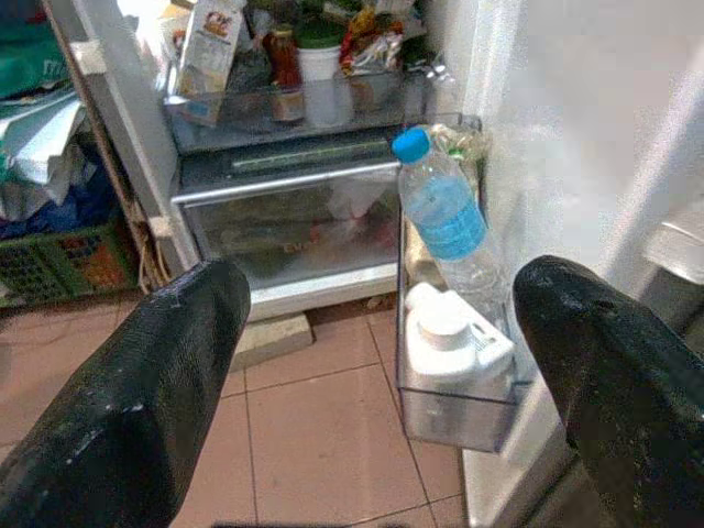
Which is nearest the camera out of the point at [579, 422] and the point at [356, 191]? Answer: The point at [579, 422]
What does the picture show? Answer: Two black gripper fingers reach toward an open fridge with packed shelves, a clear drawer, and a door bin holding a blue-capped bottle and white containers.
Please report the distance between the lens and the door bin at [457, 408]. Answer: 15.4 in
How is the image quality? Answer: Grainy, with bright, washed-out areas.
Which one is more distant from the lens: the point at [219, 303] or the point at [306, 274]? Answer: The point at [306, 274]
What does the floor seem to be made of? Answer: The floor seems to be made of reddish-brown tiles.
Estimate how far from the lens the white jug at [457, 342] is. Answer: 14.0 in
